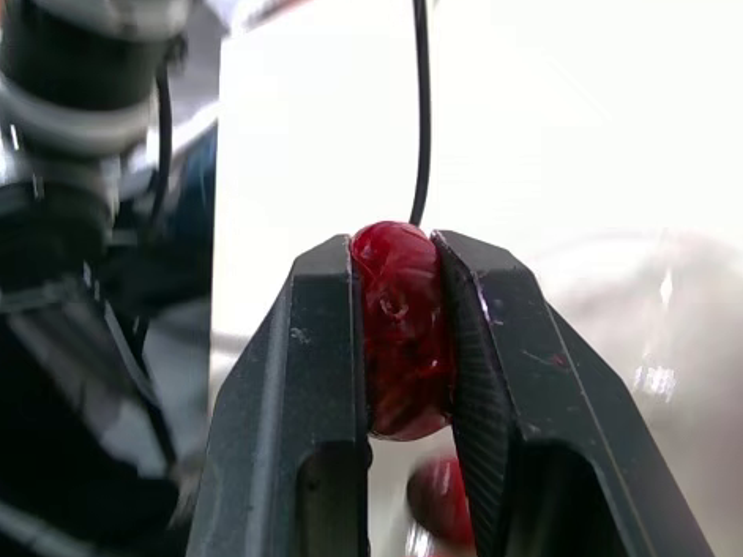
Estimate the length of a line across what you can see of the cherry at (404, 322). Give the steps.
True size: about 2.9 cm
Edge pixels: (393, 223), (417, 438)
Size in the image = sqrt((417 - 393)^2 + (438 - 223)^2) = 216 px
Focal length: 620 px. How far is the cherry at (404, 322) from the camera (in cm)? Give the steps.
Depth = focal length * true size / size in the image = 620 * 2.9 / 216 = 8.3 cm
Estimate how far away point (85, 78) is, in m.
0.214
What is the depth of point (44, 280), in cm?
26.2
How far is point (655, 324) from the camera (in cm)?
24.6
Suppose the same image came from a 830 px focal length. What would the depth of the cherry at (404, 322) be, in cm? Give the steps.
Depth = focal length * true size / size in the image = 830 * 2.9 / 216 = 11.1 cm
